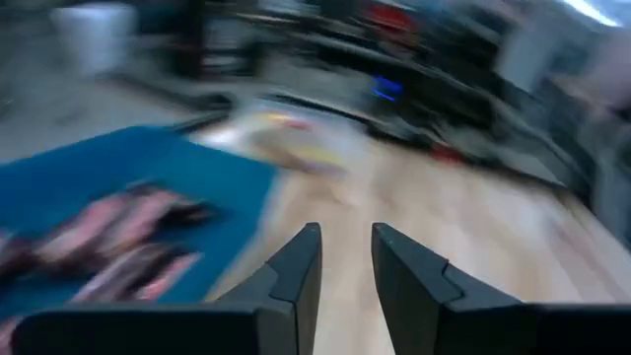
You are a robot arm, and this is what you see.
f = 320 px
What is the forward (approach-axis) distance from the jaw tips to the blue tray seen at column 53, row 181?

18.9 centimetres

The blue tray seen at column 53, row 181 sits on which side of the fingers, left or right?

left

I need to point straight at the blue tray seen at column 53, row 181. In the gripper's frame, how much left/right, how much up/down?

26.7 centimetres left, 5.0 centimetres down

